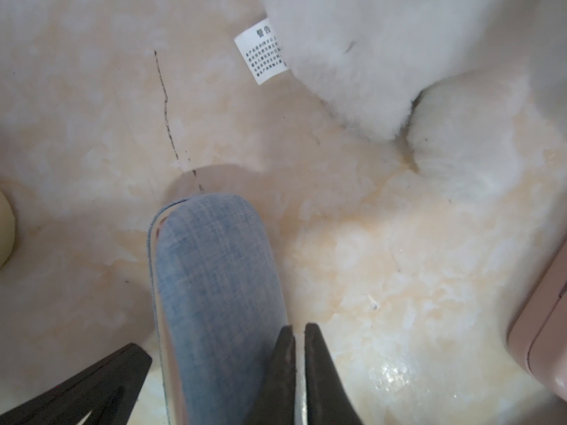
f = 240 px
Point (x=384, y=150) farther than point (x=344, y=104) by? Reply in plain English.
The depth of point (x=384, y=150) exceeds that of point (x=344, y=104) by 4.2cm.
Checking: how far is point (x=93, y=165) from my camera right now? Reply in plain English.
The camera is separated from point (x=93, y=165) by 16.6cm.
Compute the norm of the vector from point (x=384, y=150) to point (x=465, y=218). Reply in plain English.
Point (x=384, y=150) and point (x=465, y=218) are 6.7cm apart.
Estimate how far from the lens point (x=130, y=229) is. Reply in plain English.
The depth of point (x=130, y=229) is 16.4cm.
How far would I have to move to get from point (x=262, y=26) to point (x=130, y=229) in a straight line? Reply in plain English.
The direct distance between point (x=262, y=26) and point (x=130, y=229) works out to 15.3cm.
